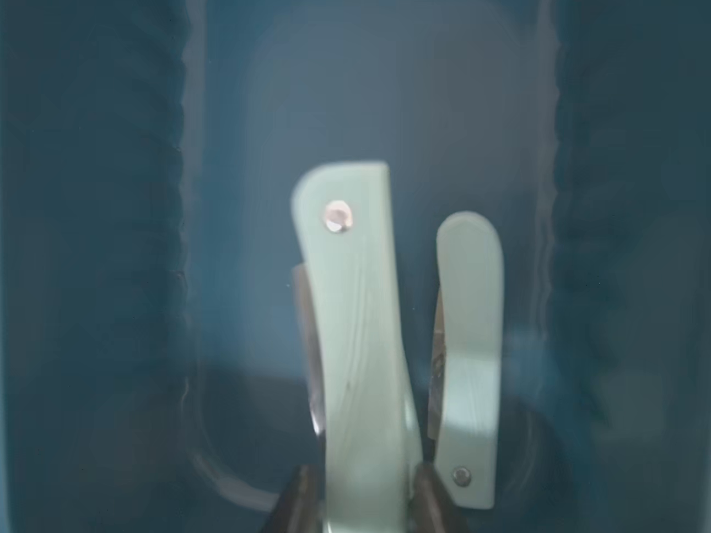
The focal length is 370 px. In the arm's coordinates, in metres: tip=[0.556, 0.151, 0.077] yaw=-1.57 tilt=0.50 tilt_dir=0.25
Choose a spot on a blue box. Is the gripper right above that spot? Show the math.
Blue box: pixel (79, 205)
Going straight down, the gripper lands at: (366, 475)
Error right in the image ≈ -0.087 m
Error up in the image ≈ 0.066 m
Image right, in the arm's axes = (cos(yaw), sin(yaw)) = (cos(-1.57), sin(-1.57)) = (0.001, -1.000)
Image up, in the arm's axes = (-sin(yaw), cos(yaw)) = (1.000, 0.001)
Move = error right * image right + error up * image up = -0.087 * (0.001, -1.000) + 0.066 * (1.000, 0.001) = (0.066, 0.087) m
New position = tip + move = (0.556, 0.151) + (0.066, 0.087) = (0.622, 0.238) m
Distance to move = sqrt(0.066^2 + 0.087^2) = 0.109 m
Lined up (within 0.02 m)? 0.109 >= 0.02, so no
